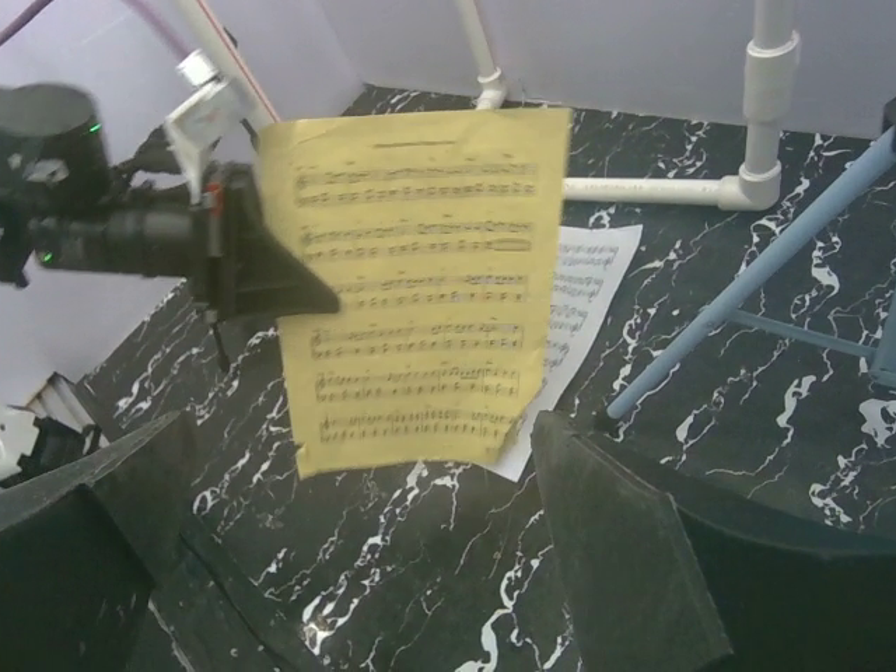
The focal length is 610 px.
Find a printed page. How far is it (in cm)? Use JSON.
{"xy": [413, 196], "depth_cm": 41.9}
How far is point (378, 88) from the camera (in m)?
1.066
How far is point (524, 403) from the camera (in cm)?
51.9
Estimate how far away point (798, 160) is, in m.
0.607
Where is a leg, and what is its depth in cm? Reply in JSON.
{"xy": [879, 157], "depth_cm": 29.3}
